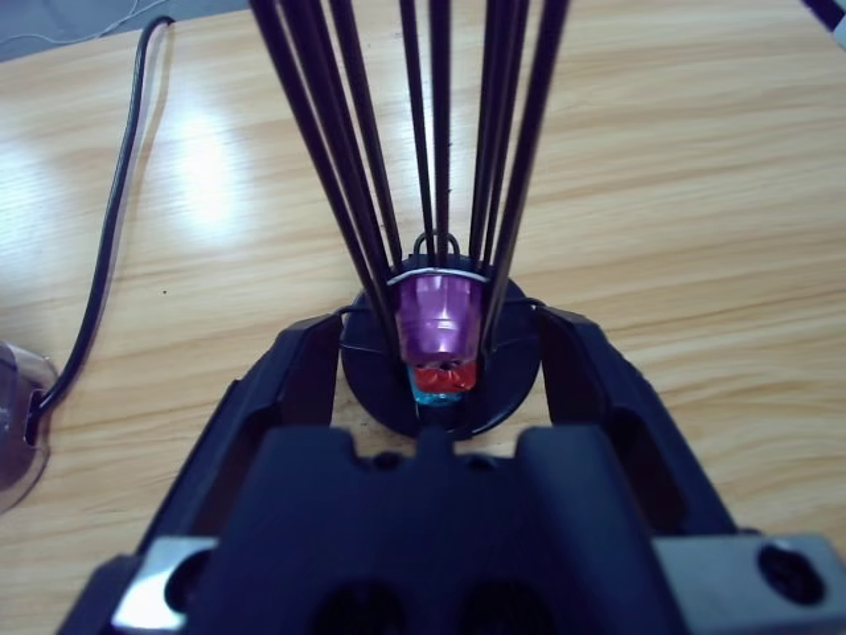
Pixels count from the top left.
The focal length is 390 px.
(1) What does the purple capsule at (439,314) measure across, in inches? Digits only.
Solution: 1.0
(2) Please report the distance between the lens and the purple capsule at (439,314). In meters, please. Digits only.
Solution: 0.114
